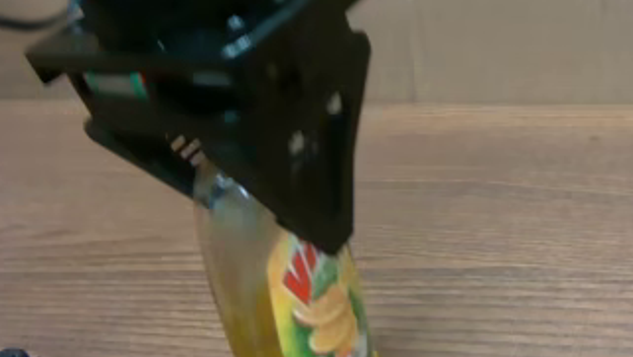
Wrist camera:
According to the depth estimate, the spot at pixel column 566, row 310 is 35 centimetres from the camera.
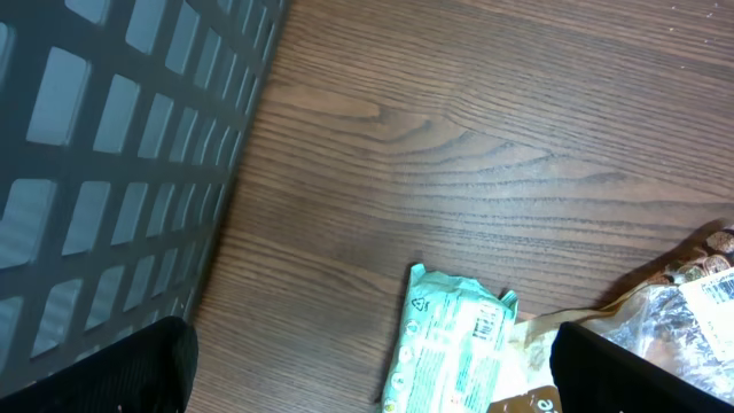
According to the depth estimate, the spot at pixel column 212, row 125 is 21 centimetres from the camera.
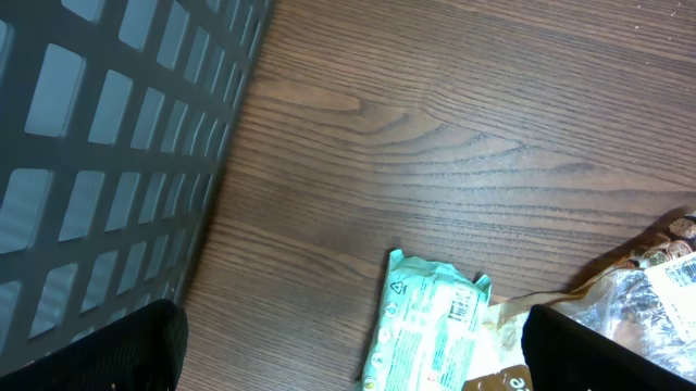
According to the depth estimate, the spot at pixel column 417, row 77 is 28 centimetres from the camera.
